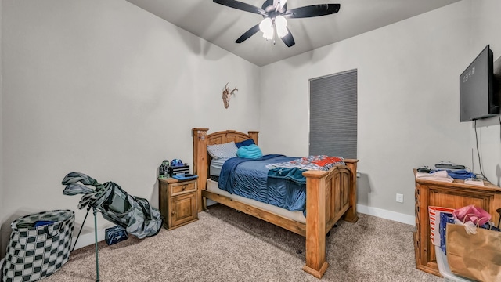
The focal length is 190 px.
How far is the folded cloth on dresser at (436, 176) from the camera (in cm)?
175.3
